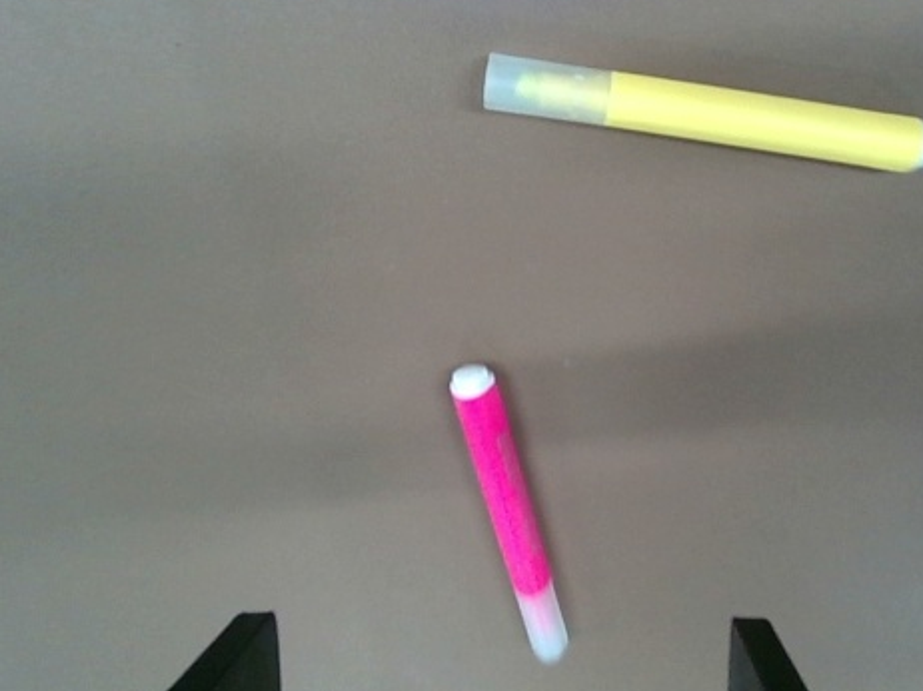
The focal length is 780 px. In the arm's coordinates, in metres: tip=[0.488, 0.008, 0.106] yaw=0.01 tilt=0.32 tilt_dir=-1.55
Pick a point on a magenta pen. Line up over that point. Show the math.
Magenta pen: at (476, 398)
Spot straight below the gripper: (527, 390)
Gap right in the picture ≈ -0.017 m
Gap up in the picture ≈ 0.002 m
Picture right, in the arm's axes = (cos(yaw), sin(yaw)) = (cos(0.01), sin(0.01)) = (1.000, 0.010)
Picture up, in the arm's axes = (-sin(yaw), cos(yaw)) = (-0.010, 1.000)
Move = gap right · picture right + gap up · picture up = -0.017 · (1.000, 0.010) + 0.002 · (-0.010, 1.000) = (-0.017, 0.002) m
Target = tip + move = (0.488, 0.008) + (-0.017, 0.002) = (0.471, 0.010) m
Length of the move = √((-0.017)² + 0.002²) = 0.017 m
Lined up already (within 0.02 m)? 0.017 < 0.02, so yes
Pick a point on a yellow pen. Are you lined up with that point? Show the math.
Yellow pen: at (522, 84)
Spot straight below the gripper: (527, 390)
Gap right in the picture ≈ 0.001 m
Gap up in the picture ≈ 0.101 m
Picture right, in the arm's axes = (cos(yaw), sin(yaw)) = (cos(0.01), sin(0.01)) = (1.000, 0.010)
Picture up, in the arm's axes = (-sin(yaw), cos(yaw)) = (-0.010, 1.000)
Move = gap right · picture right + gap up · picture up = 0.001 · (1.000, 0.010) + 0.101 · (-0.010, 1.000) = (0.000, 0.101) m
Target = tip + move = (0.488, 0.008) + (0.000, 0.101) = (0.488, 0.109) m
Length of the move = √(0.000² + 0.101²) = 0.101 m
Lined up (within 0.02 m)? 0.101 ≥ 0.02, so no
